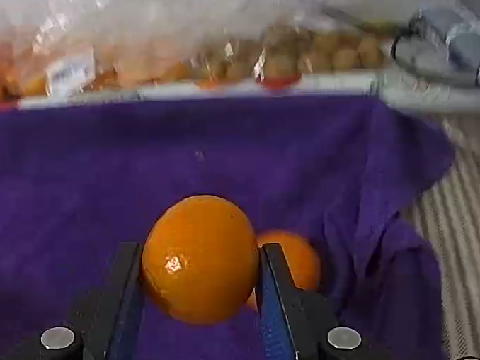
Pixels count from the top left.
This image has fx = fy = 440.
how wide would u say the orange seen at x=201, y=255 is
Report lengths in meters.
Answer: Just about 0.029 meters.
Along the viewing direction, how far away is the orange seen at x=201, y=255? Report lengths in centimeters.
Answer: The orange seen at x=201, y=255 sits about 10.2 centimeters away.
